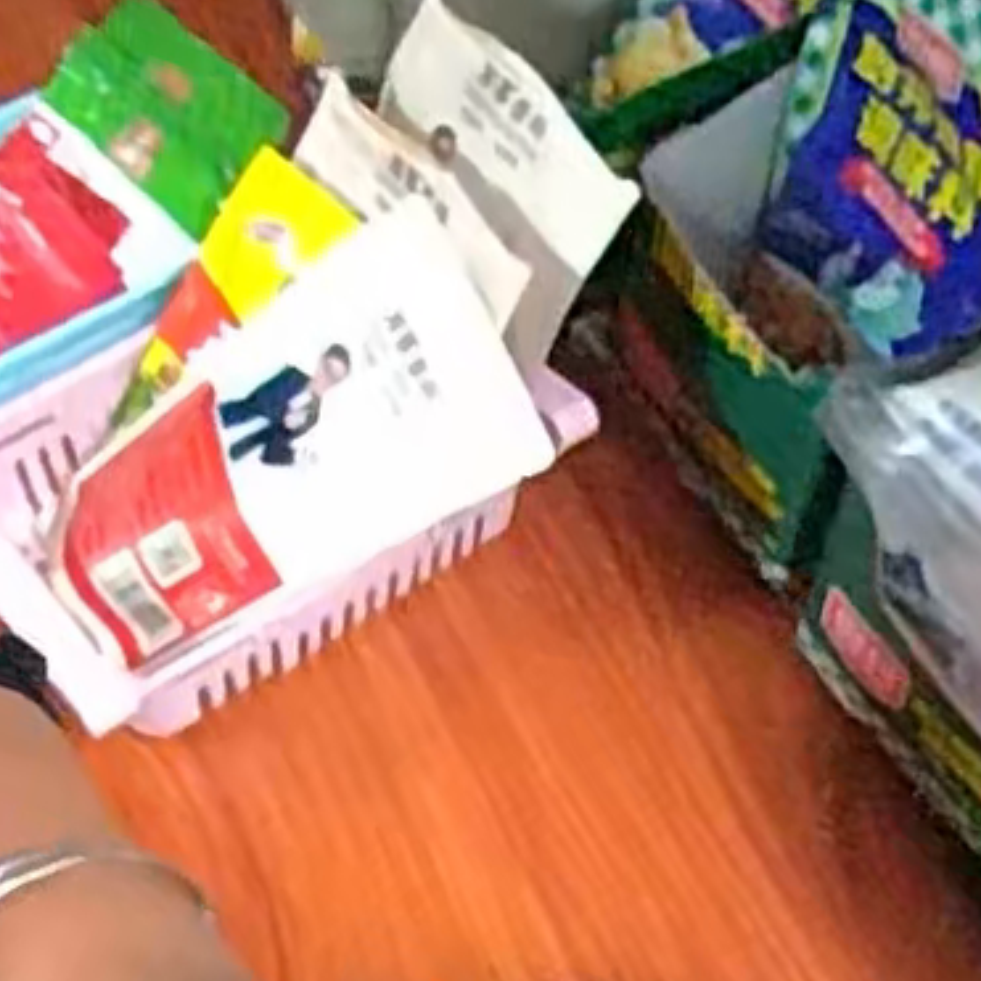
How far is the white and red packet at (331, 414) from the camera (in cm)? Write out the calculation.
Opposite edges: (52, 587), (511, 354)
Actual size ≈ 19.2 cm
Size in pixels = √((511 − 52)² + (587 − 354)²) = 515 px
Focal length ≈ 1610 px
Distance = focal length × actual size / size in pixels = 1610 × 19.2 / 515 = 60.0 cm
